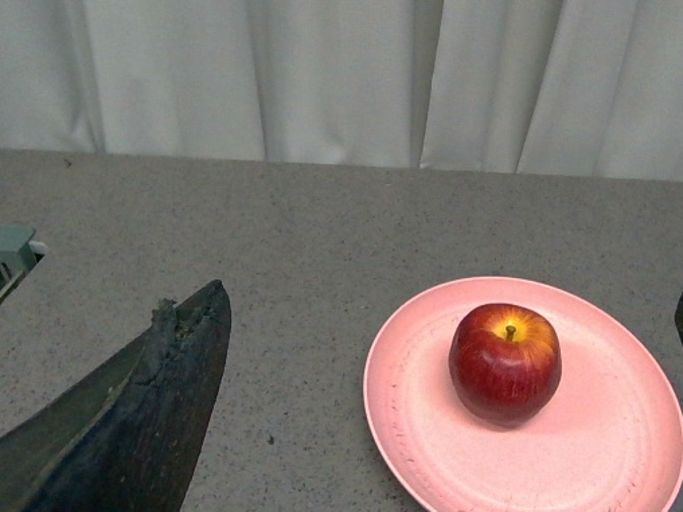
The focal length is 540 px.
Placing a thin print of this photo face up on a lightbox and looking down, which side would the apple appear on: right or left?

right

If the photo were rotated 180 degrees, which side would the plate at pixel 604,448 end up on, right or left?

left

